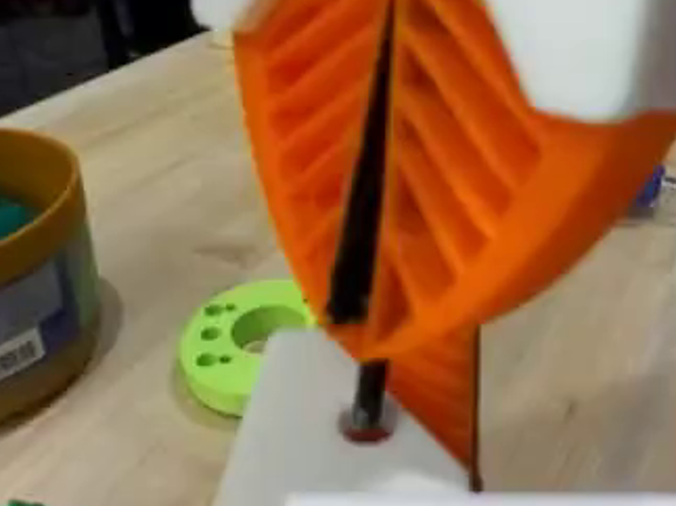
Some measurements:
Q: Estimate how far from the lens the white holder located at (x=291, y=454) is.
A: 5.0 inches or so.
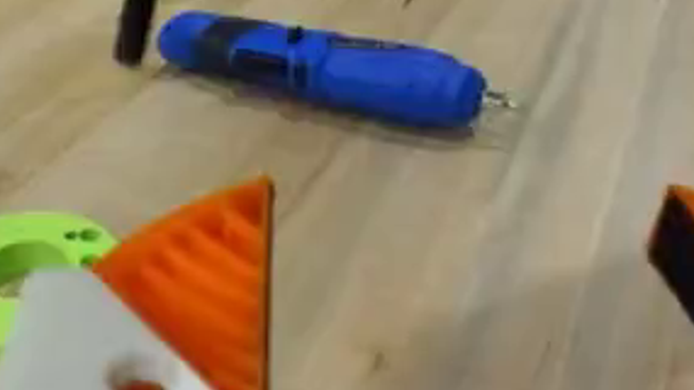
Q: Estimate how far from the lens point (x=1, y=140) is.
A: 19.3 inches or so.
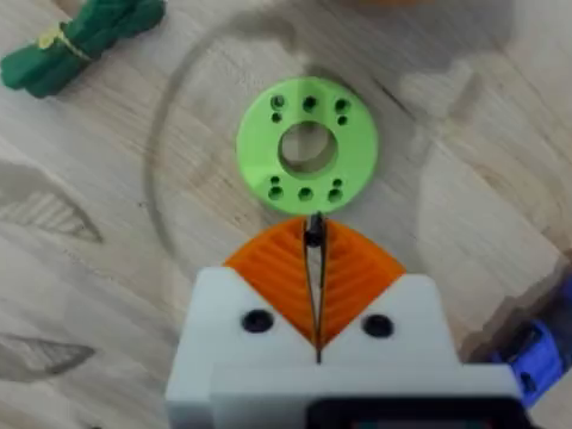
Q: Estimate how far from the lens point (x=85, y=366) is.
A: 14.0 inches or so.
